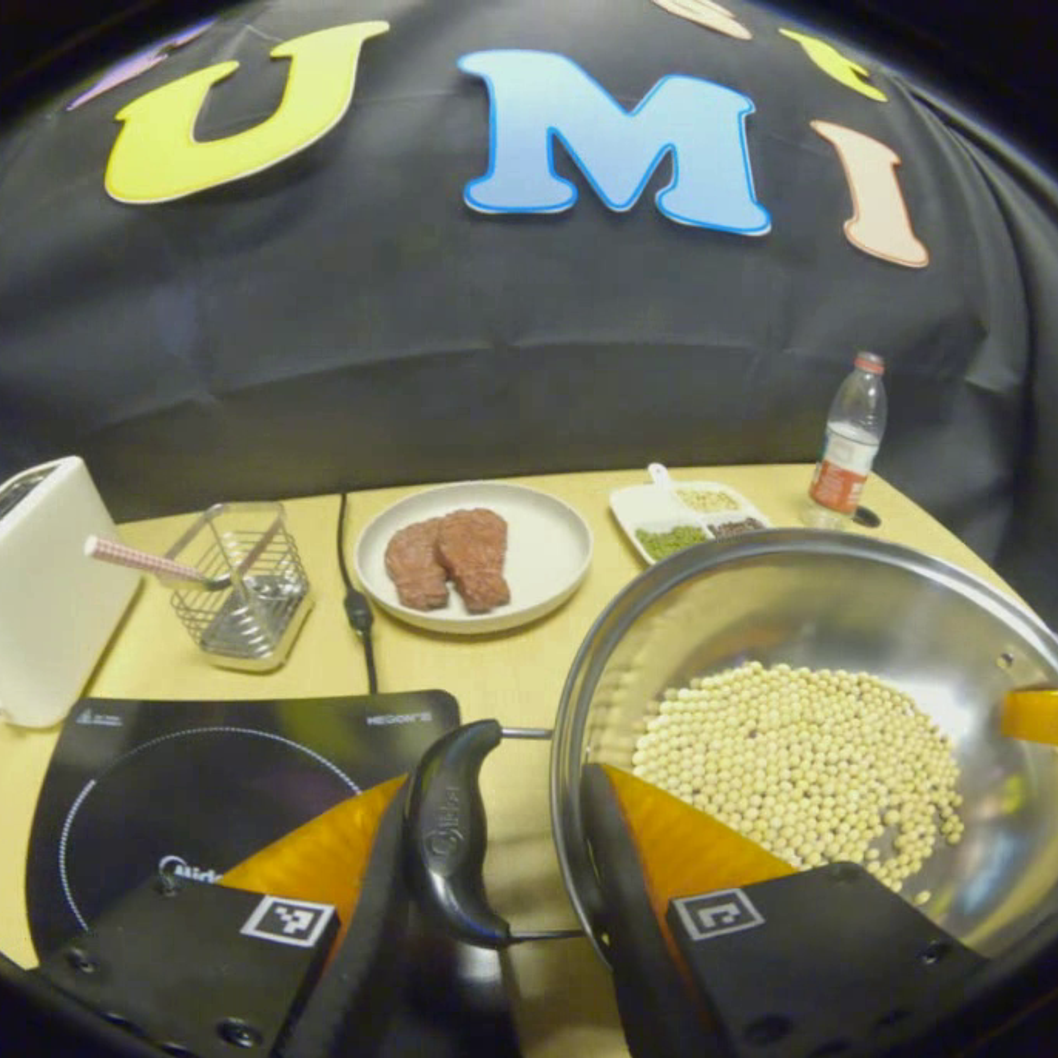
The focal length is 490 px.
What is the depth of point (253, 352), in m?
0.438
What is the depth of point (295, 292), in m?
0.407
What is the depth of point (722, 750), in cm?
19.2
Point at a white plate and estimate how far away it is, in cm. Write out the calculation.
Location: (546, 560)
Endpoints: (353, 557), (589, 557)
Apparent size = 589 - 353 = 236 px
Real size ~ 20.1 cm
Depth = focal length * real size / apparent size = 490 * 20.1 / 236 = 41.7 cm
